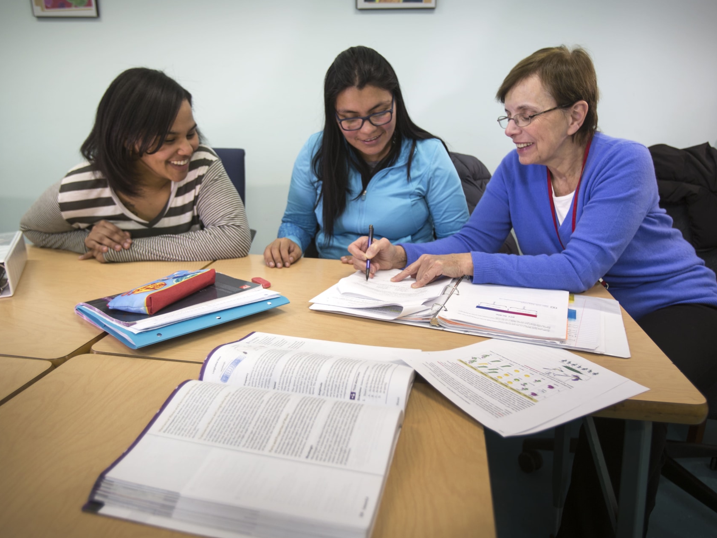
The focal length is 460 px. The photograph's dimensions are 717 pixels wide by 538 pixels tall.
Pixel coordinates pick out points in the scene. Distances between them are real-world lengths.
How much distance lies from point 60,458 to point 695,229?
1931 millimetres

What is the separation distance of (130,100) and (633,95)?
7.11 ft

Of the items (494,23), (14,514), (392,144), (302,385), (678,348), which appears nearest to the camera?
(14,514)

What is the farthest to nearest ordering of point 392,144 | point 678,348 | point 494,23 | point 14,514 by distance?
point 494,23 > point 392,144 > point 678,348 > point 14,514

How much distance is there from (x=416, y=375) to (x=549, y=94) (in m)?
0.83

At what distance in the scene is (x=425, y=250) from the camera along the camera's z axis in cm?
132

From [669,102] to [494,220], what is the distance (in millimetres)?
1428

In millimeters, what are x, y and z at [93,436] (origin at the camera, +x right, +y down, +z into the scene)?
(-324, 205, 564)

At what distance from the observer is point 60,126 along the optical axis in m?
2.64

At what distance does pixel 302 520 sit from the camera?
42 cm

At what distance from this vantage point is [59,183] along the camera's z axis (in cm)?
148

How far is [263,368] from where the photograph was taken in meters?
0.66

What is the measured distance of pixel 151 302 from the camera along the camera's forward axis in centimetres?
85

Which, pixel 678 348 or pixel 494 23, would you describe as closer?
pixel 678 348

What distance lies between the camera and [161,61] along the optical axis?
247 centimetres

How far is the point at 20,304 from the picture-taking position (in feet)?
3.41

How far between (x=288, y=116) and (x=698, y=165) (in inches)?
72.6

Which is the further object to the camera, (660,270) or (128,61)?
(128,61)

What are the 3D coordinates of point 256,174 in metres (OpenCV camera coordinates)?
(-0.57, -0.53, 2.58)

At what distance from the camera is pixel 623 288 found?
1.22 metres

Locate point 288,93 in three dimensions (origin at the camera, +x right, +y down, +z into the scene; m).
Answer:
(-0.37, -0.93, 2.43)

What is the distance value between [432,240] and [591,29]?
1.34m

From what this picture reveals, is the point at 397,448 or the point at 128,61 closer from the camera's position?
the point at 397,448
